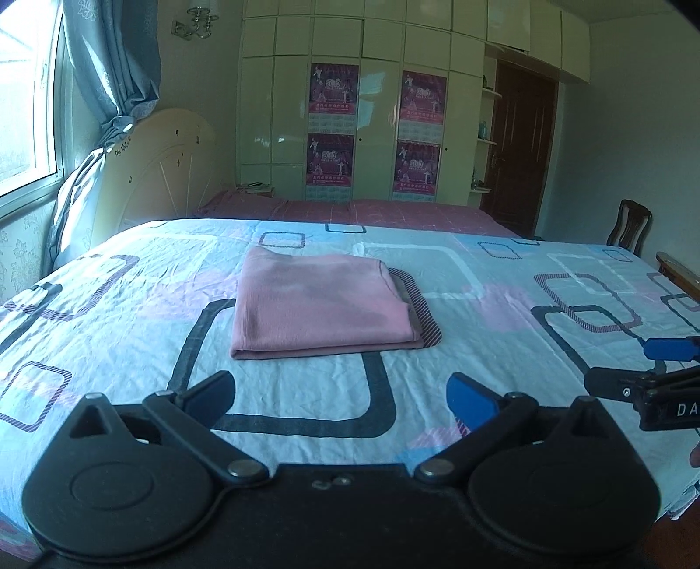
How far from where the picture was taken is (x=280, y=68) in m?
2.149

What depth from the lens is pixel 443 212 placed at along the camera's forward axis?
203.5cm

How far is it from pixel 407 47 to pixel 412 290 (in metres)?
2.581

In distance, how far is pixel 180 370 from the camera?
0.345 meters

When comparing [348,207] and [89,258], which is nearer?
[89,258]

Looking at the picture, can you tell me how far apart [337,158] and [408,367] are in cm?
253.1

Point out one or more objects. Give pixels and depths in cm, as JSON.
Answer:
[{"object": "bed", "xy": [131, 306], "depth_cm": 44.3}, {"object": "pink cloth", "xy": [323, 306], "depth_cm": 44.4}]

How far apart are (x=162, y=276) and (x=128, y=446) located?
0.566m

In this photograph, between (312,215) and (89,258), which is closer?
(89,258)

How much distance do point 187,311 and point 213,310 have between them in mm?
41

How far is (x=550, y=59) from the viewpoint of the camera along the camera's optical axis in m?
2.008

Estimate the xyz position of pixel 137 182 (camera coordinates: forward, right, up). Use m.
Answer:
(1.060, -0.822, 0.460)

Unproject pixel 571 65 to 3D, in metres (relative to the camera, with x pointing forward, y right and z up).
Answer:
(2.006, 2.300, 2.331)

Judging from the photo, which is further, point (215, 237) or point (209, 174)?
point (209, 174)

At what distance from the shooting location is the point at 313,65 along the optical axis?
2.159m

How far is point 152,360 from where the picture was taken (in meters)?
0.351

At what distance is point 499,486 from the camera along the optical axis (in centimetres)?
5.0

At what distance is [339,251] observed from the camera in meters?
0.717
